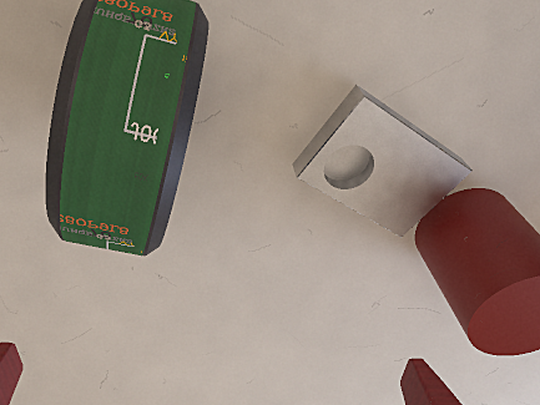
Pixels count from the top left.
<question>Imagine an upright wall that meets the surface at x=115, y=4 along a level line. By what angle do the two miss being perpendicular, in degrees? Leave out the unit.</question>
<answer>69</answer>
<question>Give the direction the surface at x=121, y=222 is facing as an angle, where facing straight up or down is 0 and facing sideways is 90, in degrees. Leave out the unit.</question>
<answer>13</answer>
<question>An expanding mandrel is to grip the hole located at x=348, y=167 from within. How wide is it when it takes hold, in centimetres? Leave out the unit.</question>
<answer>2</answer>
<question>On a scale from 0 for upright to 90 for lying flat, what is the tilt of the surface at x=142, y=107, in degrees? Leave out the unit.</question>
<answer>58</answer>
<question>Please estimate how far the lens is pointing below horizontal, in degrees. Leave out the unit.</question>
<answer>56</answer>
